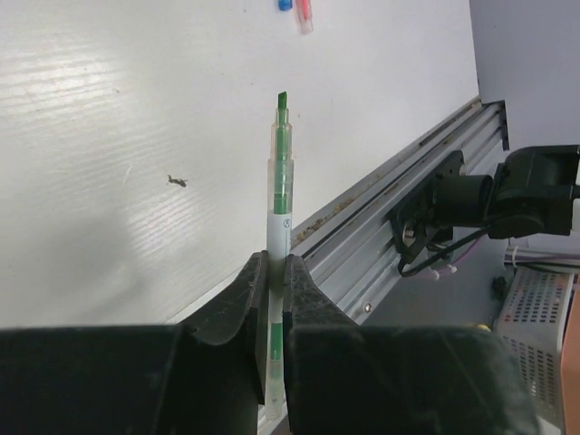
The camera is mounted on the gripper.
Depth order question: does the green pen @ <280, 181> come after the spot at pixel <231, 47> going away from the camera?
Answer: no
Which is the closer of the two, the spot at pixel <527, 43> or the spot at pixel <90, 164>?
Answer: the spot at pixel <90, 164>
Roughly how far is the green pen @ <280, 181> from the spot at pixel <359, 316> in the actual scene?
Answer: 246 mm
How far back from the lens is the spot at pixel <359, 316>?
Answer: 344 mm
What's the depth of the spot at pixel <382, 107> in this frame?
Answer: 359 mm
